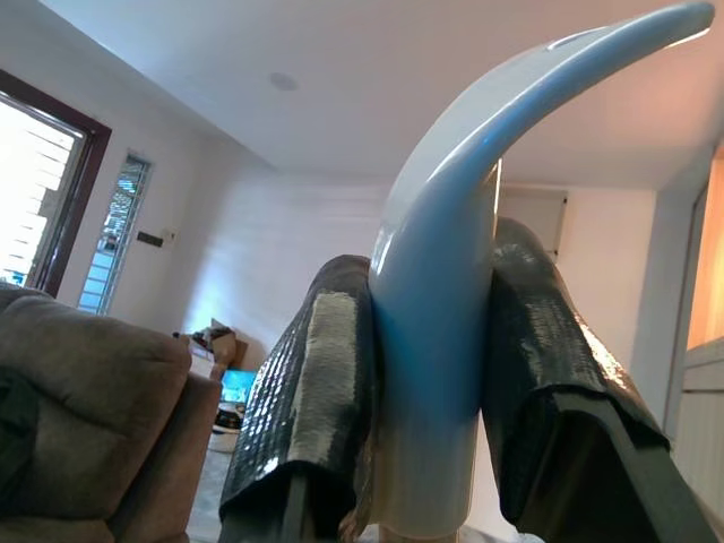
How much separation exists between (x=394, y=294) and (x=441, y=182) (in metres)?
0.018

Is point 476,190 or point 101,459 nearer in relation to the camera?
point 476,190

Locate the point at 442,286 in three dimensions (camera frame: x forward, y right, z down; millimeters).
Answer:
(70, 12, 3)

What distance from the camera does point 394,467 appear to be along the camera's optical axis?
88mm

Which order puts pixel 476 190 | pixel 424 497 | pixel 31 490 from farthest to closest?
pixel 31 490 > pixel 424 497 > pixel 476 190

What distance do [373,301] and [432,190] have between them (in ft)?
0.067

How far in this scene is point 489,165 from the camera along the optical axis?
0.067m

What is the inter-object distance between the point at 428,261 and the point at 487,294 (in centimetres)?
1.2

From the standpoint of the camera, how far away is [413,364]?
0.250ft

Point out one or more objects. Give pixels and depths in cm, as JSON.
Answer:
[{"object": "dustpan handle", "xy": [453, 318], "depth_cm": 7.2}]

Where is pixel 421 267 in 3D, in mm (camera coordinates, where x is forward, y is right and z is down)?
(69, 9, 0)

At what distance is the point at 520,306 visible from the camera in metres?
0.068

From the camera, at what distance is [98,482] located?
0.898 meters

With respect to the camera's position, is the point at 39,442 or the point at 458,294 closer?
the point at 458,294

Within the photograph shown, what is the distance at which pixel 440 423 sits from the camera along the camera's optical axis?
82mm

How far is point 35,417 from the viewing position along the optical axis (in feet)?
3.112

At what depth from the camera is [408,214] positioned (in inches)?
2.76

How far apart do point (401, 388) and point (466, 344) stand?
14mm
